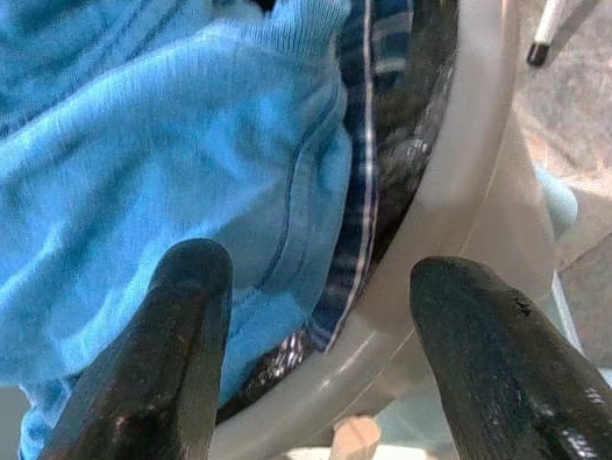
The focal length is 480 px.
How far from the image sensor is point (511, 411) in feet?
0.21

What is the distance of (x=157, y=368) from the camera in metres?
0.06

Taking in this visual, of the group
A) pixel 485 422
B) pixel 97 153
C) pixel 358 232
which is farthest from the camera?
pixel 358 232

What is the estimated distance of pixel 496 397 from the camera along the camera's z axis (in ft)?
0.23

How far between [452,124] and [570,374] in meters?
0.08

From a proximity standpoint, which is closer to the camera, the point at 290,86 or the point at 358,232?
the point at 290,86

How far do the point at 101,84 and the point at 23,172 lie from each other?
0.100 feet

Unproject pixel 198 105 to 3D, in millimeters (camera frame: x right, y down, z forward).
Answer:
(-26, -30, 113)

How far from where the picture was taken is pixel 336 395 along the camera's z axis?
14.4 cm

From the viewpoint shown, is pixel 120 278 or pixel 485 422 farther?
pixel 120 278

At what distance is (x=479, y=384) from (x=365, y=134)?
8.7cm

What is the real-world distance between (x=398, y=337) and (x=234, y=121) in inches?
3.08

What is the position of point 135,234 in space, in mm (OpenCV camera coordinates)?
(-45, 1, 123)

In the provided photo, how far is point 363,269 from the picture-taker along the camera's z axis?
5.55 inches

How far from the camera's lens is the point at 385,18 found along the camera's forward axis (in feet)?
0.50

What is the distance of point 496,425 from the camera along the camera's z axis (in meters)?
0.07

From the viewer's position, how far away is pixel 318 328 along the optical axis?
0.14 m

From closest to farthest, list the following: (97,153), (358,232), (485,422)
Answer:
(485,422)
(97,153)
(358,232)

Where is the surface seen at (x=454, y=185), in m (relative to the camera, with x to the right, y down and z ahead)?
(0.043, -0.013, 0.137)

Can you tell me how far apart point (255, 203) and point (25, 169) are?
2.28 inches

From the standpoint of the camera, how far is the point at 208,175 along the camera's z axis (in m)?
0.12

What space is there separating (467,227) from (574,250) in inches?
22.32
